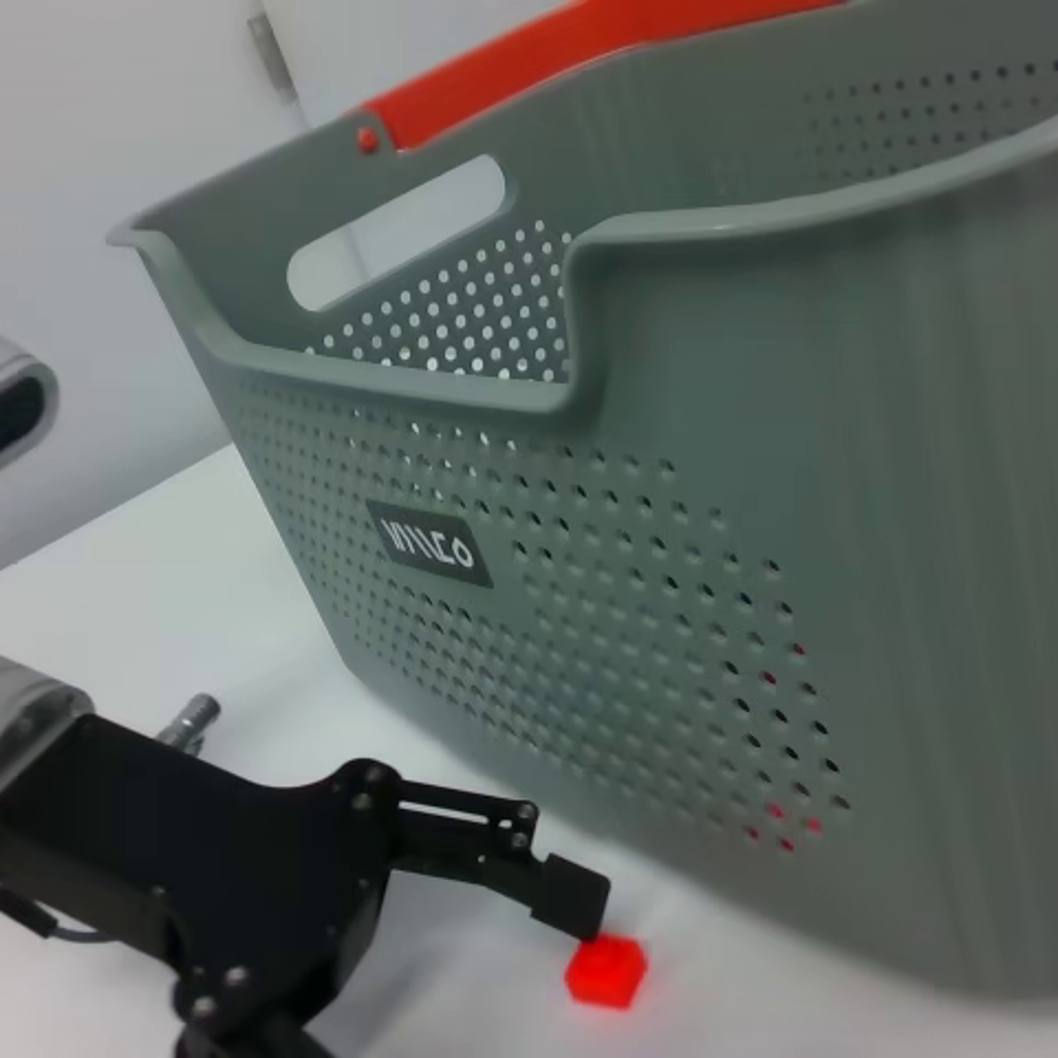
gripper opening for the small red block located at [605, 975]: 1.9 centimeters
deeper object, the small red block located at [605, 975] vs the grey-green storage bin: The small red block
Euclidean the small red block located at [605, 975]–the grey-green storage bin located at [752, 556]: 14.1 centimeters
